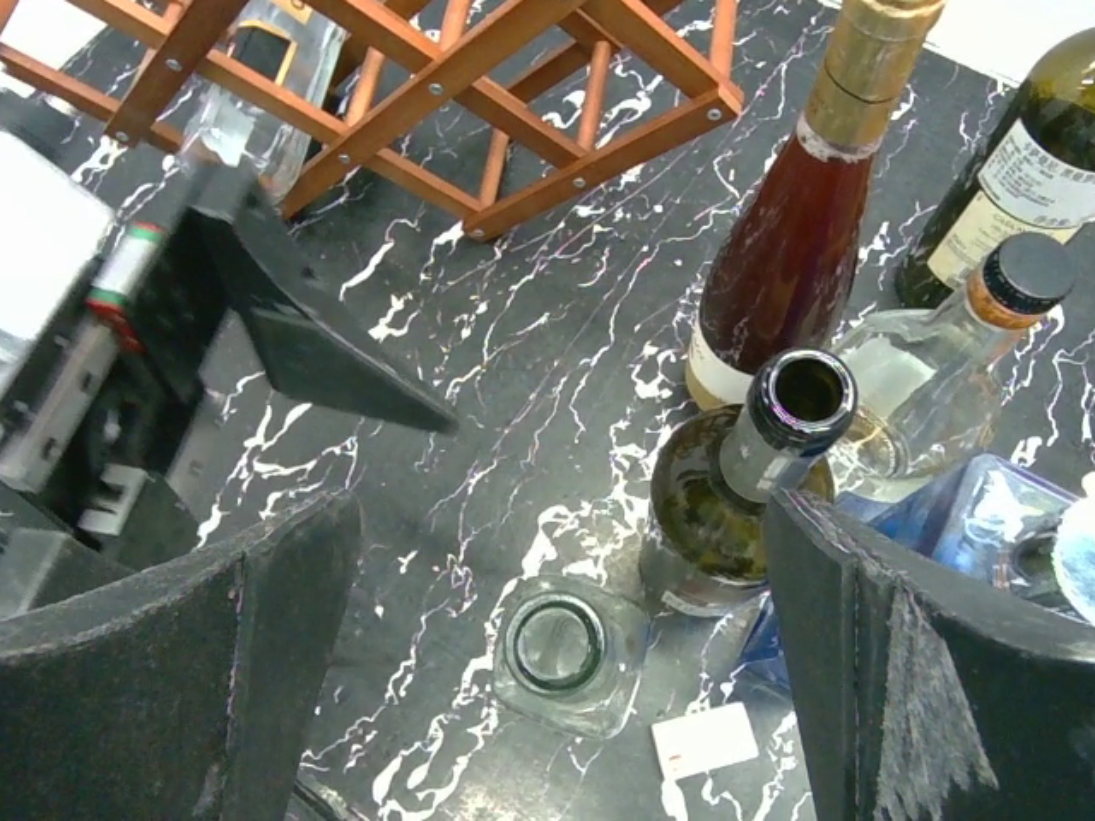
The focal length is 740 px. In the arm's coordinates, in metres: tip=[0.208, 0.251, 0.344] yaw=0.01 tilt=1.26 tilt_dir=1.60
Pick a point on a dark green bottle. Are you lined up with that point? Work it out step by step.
Dark green bottle: pixel (743, 452)
Spot straight below the gripper: (611, 647)
Offset right in the picture: about 0.049 m
Offset up in the picture: about 0.039 m
Picture right, in the arm's axes = (cos(yaw), sin(yaw)) = (cos(0.01), sin(0.01)) = (1.000, 0.010)
Picture up, in the arm's axes = (-sin(yaw), cos(yaw)) = (-0.010, 1.000)
Move = offset right * picture right + offset up * picture up = 0.049 * (1.000, 0.010) + 0.039 * (-0.010, 1.000) = (0.049, 0.039) m
New position = tip + move = (0.208, 0.251) + (0.049, 0.039) = (0.257, 0.290) m
Length of the move = sqrt(0.049^2 + 0.039^2) = 0.063 m
Lined up (within 0.02 m)? 0.063 >= 0.02, so no
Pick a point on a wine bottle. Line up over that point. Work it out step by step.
Wine bottle: pixel (1092, 120)
Spot straight below the gripper: (611, 647)
Offset right in the picture: about 0.234 m
Offset up in the picture: about 0.219 m
Picture right, in the arm's axes = (cos(yaw), sin(yaw)) = (cos(0.01), sin(0.01)) = (1.000, 0.010)
Picture up, in the arm's axes = (-sin(yaw), cos(yaw)) = (-0.010, 1.000)
Move = offset right * picture right + offset up * picture up = 0.234 * (1.000, 0.010) + 0.219 * (-0.010, 1.000) = (0.232, 0.221) m
New position = tip + move = (0.208, 0.251) + (0.232, 0.221) = (0.440, 0.472) m
Length of the move = sqrt(0.232^2 + 0.221^2) = 0.320 m
Lined up before moving (within 0.02 m)? 0.320 >= 0.02, so no
